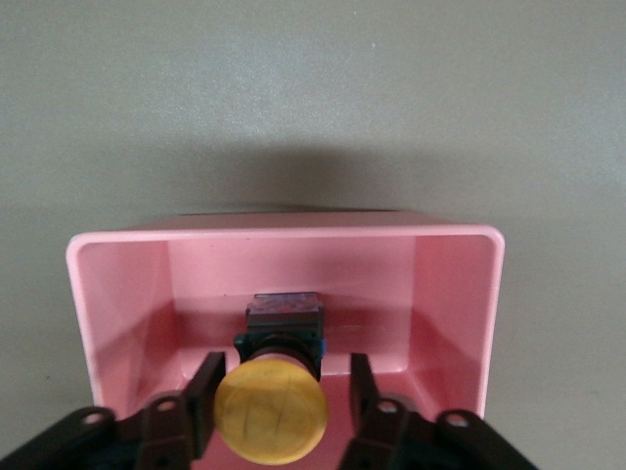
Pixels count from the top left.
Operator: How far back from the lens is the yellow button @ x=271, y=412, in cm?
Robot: I'd say 12.0 cm.
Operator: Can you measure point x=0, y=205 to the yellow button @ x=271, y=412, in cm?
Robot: Roughly 16.4 cm.
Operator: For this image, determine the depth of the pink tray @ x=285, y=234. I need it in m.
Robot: 0.123 m, roughly.
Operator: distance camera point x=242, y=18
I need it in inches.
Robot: Approximately 6.5 in.
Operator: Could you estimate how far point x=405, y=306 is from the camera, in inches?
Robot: Around 8.0 in.
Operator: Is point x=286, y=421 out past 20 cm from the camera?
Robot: No
